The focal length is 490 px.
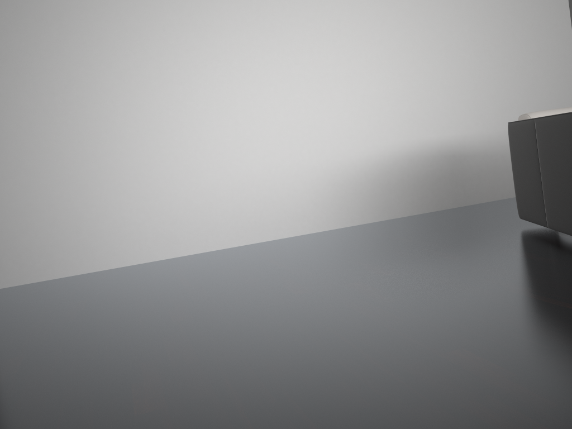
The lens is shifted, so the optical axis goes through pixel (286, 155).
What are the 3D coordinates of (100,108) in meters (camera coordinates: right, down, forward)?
(-1.25, -0.32, 3.31)

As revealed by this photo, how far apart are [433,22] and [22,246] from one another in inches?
142

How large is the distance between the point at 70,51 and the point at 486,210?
3291 mm

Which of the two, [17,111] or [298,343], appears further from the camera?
[17,111]

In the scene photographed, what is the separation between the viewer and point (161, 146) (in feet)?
11.3

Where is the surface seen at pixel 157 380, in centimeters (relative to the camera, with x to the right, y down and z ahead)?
(-38, 66, 144)

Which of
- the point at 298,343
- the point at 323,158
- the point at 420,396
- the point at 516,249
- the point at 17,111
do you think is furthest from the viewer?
the point at 323,158

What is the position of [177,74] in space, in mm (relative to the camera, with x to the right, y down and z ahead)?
(-769, -579, 3497)

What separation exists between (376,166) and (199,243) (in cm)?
155

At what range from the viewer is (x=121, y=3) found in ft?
11.1

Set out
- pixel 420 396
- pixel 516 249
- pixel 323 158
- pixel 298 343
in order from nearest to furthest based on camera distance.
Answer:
pixel 420 396 < pixel 298 343 < pixel 516 249 < pixel 323 158

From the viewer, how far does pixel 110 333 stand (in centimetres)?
192

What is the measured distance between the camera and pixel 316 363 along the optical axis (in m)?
1.43

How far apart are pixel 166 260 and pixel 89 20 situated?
170 centimetres

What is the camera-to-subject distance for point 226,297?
2.25 metres

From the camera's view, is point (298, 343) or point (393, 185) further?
point (393, 185)

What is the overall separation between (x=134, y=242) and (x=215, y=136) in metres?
0.92

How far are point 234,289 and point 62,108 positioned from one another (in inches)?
69.6

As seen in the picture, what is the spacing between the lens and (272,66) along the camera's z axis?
374 centimetres

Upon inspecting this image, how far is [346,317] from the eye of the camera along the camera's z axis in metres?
1.80

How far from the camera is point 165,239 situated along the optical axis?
342cm

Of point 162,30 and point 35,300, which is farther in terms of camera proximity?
point 162,30

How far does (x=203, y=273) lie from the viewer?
2.82 m
